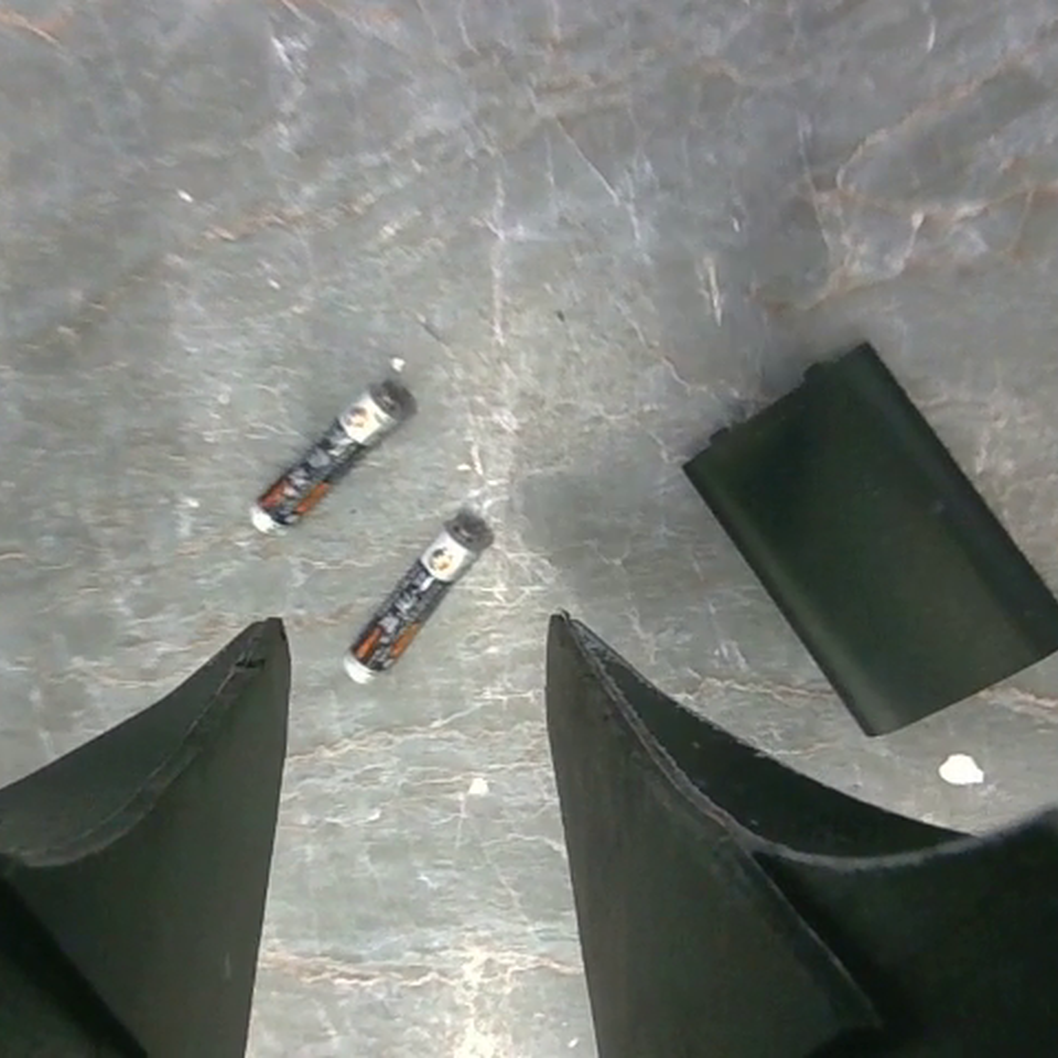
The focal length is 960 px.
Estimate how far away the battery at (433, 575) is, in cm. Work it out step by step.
Physical size ≈ 4.6 cm
Edges: (352, 678), (480, 518)
Size in the image = √((480 − 352)² + (678 − 518)²) = 205 px
Depth = focal length × physical size / size in the image = 960 × 4.6 / 205 = 21.5 cm
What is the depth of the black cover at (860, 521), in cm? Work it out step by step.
Physical size ≈ 6.1 cm
Edges: (777, 402), (977, 690)
Size in the image = √((977 − 777)² + (690 − 402)²) = 351 px
Depth = focal length × physical size / size in the image = 960 × 6.1 / 351 = 16.7 cm
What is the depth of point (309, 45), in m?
0.195
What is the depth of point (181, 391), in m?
0.225
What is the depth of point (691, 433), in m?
0.184
